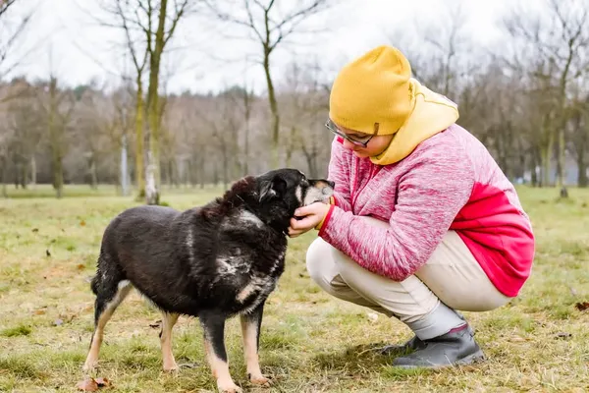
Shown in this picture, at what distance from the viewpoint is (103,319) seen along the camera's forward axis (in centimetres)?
371

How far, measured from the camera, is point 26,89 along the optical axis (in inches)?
891

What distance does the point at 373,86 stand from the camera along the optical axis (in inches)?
118

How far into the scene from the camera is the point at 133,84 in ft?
98.1

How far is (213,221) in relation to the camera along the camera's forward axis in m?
3.28

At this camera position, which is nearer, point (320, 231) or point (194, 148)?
point (320, 231)

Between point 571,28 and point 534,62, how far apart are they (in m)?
6.42

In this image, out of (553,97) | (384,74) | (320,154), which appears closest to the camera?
(384,74)

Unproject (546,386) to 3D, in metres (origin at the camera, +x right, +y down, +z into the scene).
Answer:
(1.28, 0.97, 2.90)

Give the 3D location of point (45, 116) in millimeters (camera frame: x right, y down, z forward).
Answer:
(-15488, -4979, 35438)

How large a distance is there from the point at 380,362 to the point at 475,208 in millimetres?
1155

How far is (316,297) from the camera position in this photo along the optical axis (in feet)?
20.1

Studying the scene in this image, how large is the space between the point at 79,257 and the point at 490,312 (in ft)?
18.5

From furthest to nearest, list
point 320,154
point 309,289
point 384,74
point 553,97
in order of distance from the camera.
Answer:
point 320,154
point 553,97
point 309,289
point 384,74

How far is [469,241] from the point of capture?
3.26 metres

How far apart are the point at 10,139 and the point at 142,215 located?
116 feet

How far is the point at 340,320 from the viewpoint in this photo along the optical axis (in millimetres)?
4871

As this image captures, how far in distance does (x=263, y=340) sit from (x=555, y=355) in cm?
199

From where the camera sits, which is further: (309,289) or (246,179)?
(309,289)

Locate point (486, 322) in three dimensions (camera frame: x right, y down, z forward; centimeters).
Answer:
(152, 100, 452)

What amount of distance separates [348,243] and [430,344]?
33.5 inches

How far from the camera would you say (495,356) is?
357 centimetres

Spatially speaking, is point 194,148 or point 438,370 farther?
point 194,148
